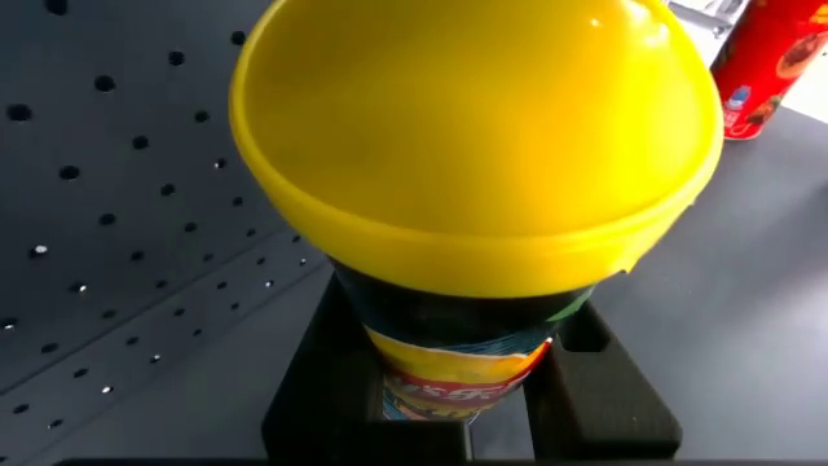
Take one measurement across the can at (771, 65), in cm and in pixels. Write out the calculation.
Actual size ≈ 6.1 cm
Edges: (731, 36), (794, 82)
Apparent size = √((794 - 731)² + (82 - 36)²) = 78 px
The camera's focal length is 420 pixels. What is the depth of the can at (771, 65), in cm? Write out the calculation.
Depth = focal length · actual size / apparent size = 420 · 6.1 / 78 = 32.8 cm
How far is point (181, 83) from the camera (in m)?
0.18
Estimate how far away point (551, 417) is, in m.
0.08
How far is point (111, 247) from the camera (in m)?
0.19
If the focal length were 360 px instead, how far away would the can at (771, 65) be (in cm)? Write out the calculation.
Depth = focal length · actual size / apparent size = 360 · 6.1 / 78 = 28.2 cm
